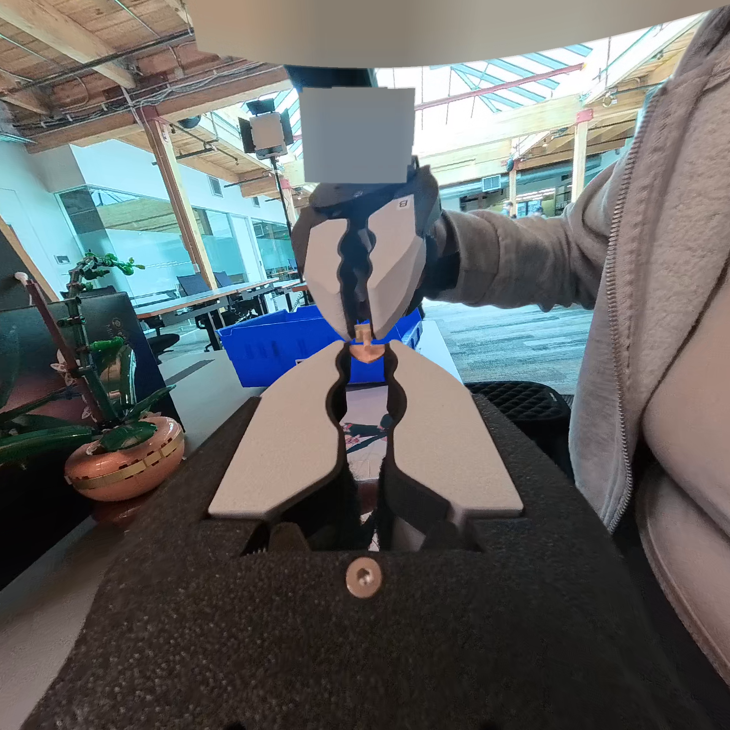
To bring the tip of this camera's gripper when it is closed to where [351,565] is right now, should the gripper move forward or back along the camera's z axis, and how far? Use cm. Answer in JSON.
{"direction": "back", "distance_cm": 9.3}

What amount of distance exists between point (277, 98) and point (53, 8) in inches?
92.04

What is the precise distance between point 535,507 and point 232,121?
6.412 metres

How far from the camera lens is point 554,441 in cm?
39.5

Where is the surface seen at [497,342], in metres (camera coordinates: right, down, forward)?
(1.113, -0.187, 2.572)

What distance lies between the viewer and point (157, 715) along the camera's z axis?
0.038 metres

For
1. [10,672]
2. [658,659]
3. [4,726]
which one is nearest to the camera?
[658,659]

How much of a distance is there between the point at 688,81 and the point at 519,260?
0.146 metres

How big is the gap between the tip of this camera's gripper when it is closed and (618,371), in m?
0.167

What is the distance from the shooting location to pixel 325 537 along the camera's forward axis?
0.668 feet

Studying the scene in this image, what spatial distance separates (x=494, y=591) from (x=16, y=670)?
0.280 metres

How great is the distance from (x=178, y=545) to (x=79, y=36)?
5160 mm

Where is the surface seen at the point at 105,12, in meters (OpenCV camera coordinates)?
(-2.470, -3.351, 2.911)

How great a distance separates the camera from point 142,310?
2.325 metres

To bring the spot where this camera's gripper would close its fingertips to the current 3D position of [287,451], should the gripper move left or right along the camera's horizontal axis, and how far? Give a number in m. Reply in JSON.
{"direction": "left", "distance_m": 0.020}

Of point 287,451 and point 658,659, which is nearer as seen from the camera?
point 658,659

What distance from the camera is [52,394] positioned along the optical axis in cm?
26.6

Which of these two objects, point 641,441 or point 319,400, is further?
point 641,441

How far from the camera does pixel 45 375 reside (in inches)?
10.32

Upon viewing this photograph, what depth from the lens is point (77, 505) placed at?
0.277 m

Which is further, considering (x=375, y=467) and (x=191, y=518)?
(x=375, y=467)

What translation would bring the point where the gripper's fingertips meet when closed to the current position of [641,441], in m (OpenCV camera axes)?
(0.190, 0.062, 0.066)

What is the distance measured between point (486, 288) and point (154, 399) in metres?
0.315

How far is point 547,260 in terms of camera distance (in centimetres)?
29.6

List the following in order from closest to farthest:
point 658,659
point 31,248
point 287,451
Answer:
point 658,659, point 287,451, point 31,248

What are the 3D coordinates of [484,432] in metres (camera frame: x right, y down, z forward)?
(0.032, 0.018, 0.081)

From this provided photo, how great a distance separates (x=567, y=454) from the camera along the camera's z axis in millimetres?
409
